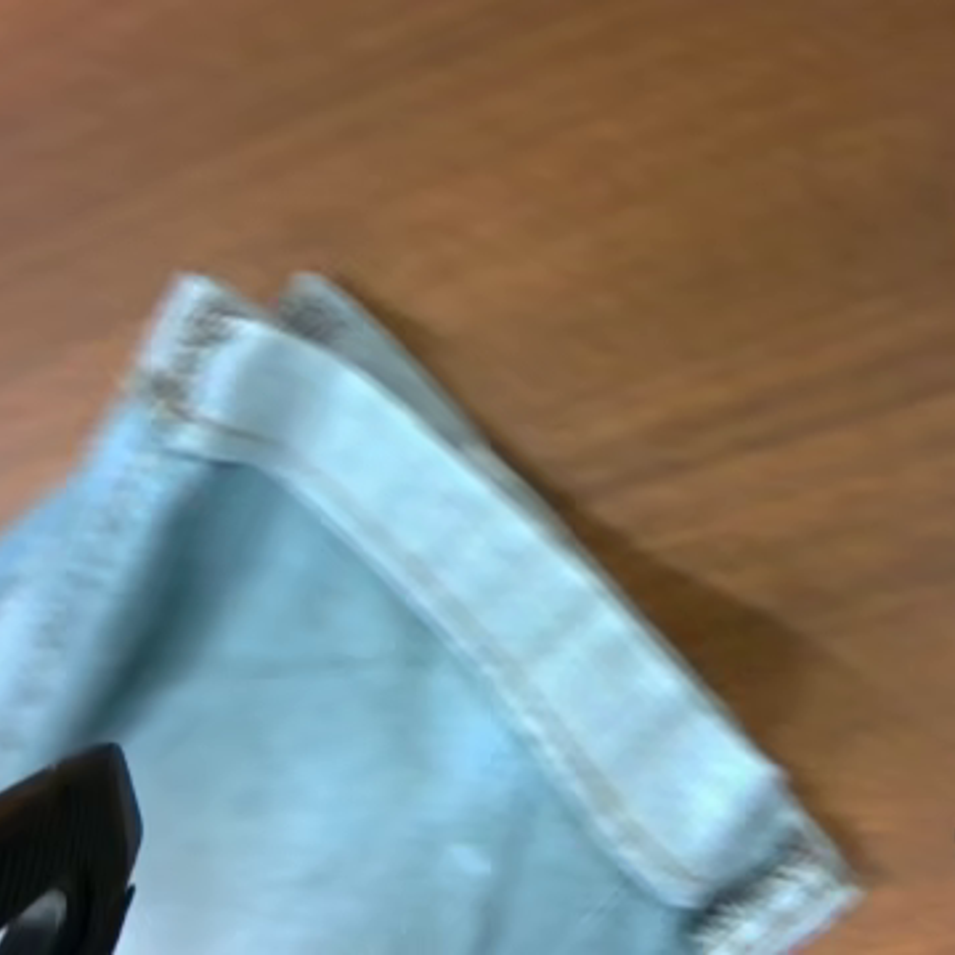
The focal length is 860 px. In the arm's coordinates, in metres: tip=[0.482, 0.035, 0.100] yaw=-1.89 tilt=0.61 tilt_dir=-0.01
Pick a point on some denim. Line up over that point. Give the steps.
Denim: at (295, 606)
Going straight down, the gripper lands at: (667, 694)
Offset right in the picture: about -0.099 m
Offset up in the picture: about 0.020 m
Picture right, in the arm's axes = (cos(yaw), sin(yaw)) = (cos(-1.89), sin(-1.89)) = (-0.314, -0.949)
Picture up, in the arm's axes = (-sin(yaw), cos(yaw)) = (0.949, -0.314)
Move = offset right * picture right + offset up * picture up = -0.099 * (-0.314, -0.949) + 0.020 * (0.949, -0.314) = (0.050, 0.088) m
Target = tip + move = (0.482, 0.035) + (0.050, 0.088) = (0.532, 0.123) m
Distance to move = sqrt(0.050^2 + 0.088^2) = 0.101 m
Lined up already (within 0.02 m)? 0.101 >= 0.02, so no
